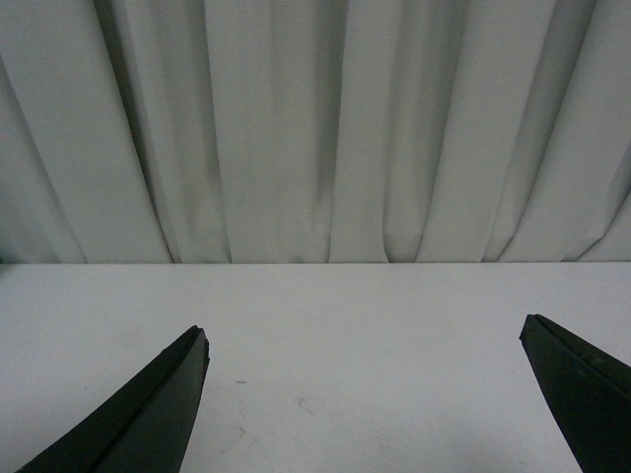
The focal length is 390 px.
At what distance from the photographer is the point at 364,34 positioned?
38.6cm

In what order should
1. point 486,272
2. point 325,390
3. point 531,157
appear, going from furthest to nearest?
point 486,272
point 531,157
point 325,390

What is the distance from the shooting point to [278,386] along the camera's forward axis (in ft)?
1.310

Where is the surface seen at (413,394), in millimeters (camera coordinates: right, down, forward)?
(97, 153, 389)

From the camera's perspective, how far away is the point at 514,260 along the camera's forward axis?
0.586 m

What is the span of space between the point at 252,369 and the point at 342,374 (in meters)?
0.096

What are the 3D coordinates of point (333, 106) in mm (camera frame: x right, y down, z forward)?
(21, -155, 453)

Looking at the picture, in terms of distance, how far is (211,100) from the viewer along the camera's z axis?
0.455m

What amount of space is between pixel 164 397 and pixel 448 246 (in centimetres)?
52.8

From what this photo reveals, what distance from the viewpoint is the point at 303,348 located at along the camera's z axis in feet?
1.463

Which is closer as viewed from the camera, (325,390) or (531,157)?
(325,390)

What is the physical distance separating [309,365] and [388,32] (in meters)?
0.352

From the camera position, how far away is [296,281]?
1.820 ft

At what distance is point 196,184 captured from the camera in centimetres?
51.7

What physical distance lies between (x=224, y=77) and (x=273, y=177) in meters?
0.130

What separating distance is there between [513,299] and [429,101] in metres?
0.279

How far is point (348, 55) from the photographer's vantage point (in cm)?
39.7

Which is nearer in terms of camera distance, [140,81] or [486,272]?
[140,81]

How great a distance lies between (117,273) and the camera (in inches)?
22.64

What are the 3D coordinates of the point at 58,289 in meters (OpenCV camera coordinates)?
(-0.359, 0.067, 0.544)

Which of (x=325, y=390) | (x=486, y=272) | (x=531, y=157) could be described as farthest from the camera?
(x=486, y=272)

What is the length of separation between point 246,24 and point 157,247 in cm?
33.9

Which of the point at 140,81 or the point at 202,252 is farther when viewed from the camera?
the point at 202,252
